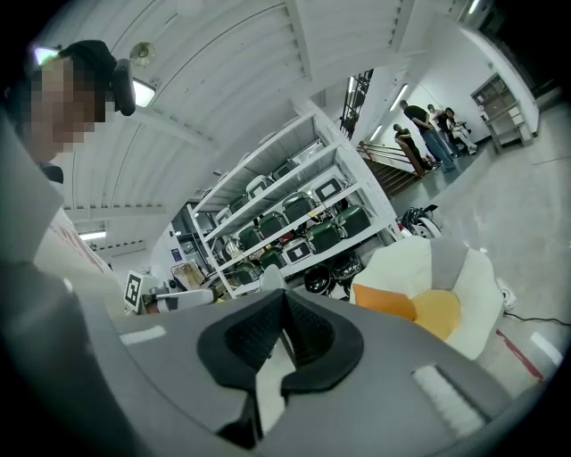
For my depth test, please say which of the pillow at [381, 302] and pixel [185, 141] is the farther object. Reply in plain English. My answer is pixel [185, 141].
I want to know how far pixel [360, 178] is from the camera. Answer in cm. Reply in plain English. 139 cm, roughly.
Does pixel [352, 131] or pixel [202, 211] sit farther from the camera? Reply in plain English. Pixel [352, 131] is deeper.
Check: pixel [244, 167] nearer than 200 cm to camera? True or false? True.
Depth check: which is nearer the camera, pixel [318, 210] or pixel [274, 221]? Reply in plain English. Pixel [318, 210], I think.
